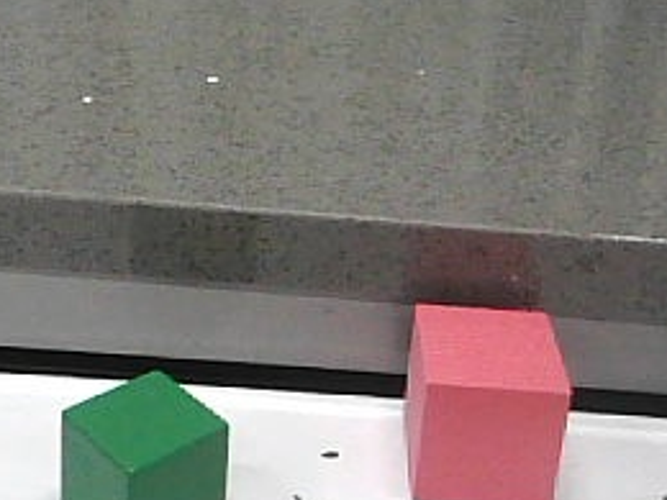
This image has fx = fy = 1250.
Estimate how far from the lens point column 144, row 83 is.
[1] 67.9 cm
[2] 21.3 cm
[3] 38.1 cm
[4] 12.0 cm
[1]
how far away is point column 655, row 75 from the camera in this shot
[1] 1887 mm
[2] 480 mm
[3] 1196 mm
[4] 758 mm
[4]
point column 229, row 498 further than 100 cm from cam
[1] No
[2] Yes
[1]
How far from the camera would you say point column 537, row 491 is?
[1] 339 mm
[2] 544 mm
[2]
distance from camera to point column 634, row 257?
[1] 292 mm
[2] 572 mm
[2]
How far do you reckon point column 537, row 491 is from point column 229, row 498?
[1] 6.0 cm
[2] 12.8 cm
[2]
